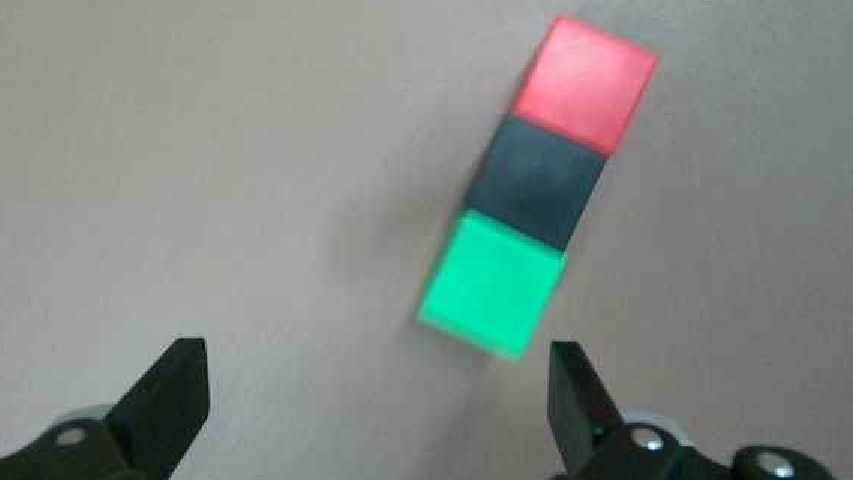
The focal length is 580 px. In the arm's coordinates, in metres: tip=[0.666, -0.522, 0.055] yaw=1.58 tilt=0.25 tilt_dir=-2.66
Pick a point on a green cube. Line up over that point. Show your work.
Green cube: pixel (496, 275)
Spot straight below the gripper: (410, 338)
Gap right in the picture ≈ 0.034 m
Gap up in the picture ≈ 0.026 m
Picture right, in the arm's axes = (cos(yaw), sin(yaw)) = (cos(1.58), sin(1.58)) = (-0.009, 1.000)
Picture up, in the arm's axes = (-sin(yaw), cos(yaw)) = (-1.000, -0.009)
Move = gap right × picture right + gap up × picture up = 0.034 × (-0.009, 1.000) + 0.026 × (-1.000, -0.009) = (-0.026, 0.034) m
Target = tip + move = (0.666, -0.522) + (-0.026, 0.034) = (0.640, -0.488) m
Distance to move = √((-0.026)² + 0.034²) = 0.043 m
Lined up to begin with (within 0.02 m)? 0.043 ≥ 0.02, so no
